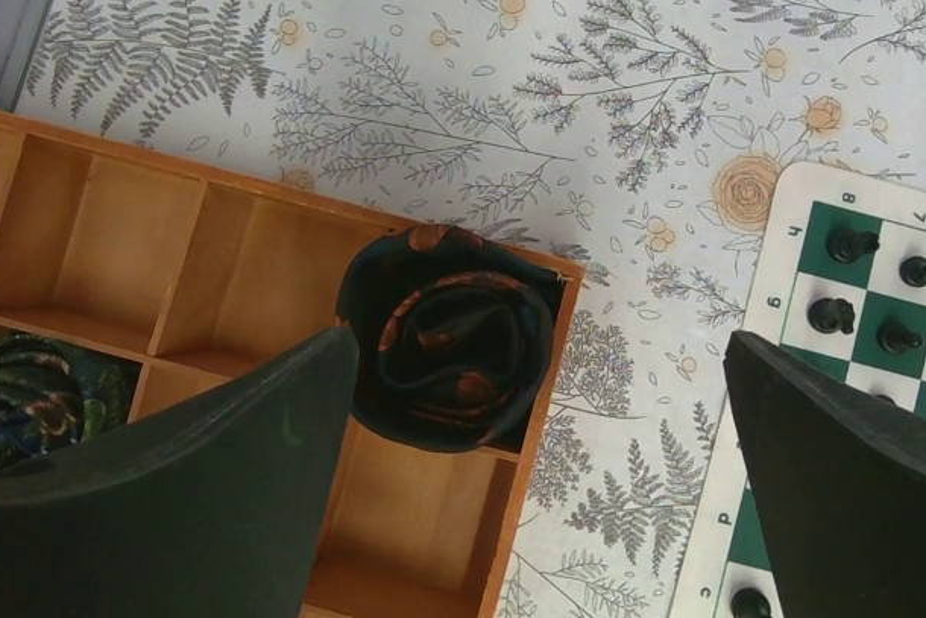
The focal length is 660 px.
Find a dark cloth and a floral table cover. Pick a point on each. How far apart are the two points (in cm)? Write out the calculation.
Dark cloth: pixel (448, 305), depth ≈ 27.2 cm
Floral table cover: pixel (560, 82), depth ≈ 33.6 cm
Offset across the image ≈ 12.0 cm
Depth offset = 33.6 − 27.2 = 6.4 cm
Straight-line distance = √(offset across the image² + depth offset²) = √(12.0² + 6.4²) = 13.6 cm
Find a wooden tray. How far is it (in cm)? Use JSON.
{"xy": [91, 242], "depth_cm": 32.8}
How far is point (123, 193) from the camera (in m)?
0.329
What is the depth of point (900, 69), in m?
0.336
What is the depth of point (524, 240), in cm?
33.2
